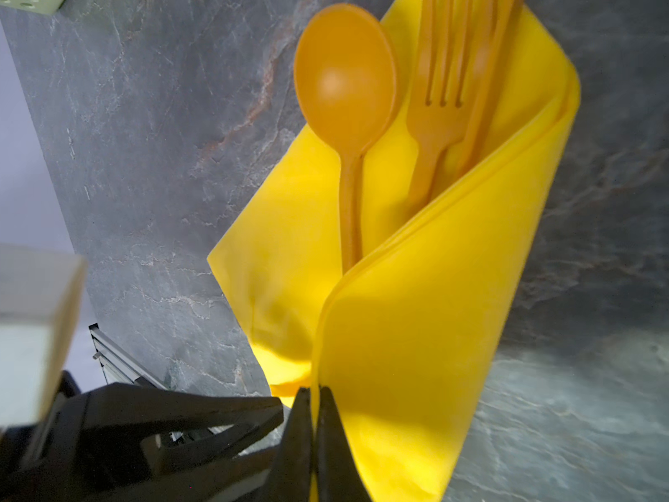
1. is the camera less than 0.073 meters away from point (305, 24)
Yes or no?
no
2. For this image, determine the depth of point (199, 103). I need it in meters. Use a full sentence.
Seen from the camera, point (199, 103) lies at a depth of 0.165 meters.
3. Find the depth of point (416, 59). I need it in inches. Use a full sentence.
Point (416, 59) appears at a camera distance of 3.6 inches.
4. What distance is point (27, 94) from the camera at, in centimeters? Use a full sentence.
Point (27, 94) sits 36.7 centimeters from the camera.
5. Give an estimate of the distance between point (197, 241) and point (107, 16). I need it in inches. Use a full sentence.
The distance of point (197, 241) from point (107, 16) is about 6.9 inches.
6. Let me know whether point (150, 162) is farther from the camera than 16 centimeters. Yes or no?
yes
